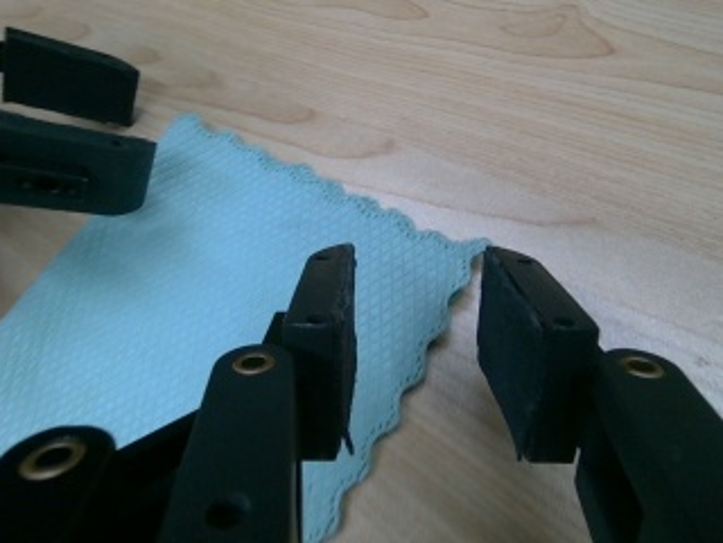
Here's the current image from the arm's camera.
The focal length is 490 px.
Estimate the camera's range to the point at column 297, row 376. About 7.7 centimeters
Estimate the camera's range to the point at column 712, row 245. About 12.1 centimeters
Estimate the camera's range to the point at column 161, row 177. About 17.6 centimeters
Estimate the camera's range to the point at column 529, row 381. About 7.3 centimeters
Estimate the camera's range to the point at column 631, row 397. About 6.0 centimeters
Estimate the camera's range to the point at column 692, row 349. About 11.2 centimeters
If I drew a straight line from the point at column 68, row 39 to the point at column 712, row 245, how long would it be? About 26.8 centimeters
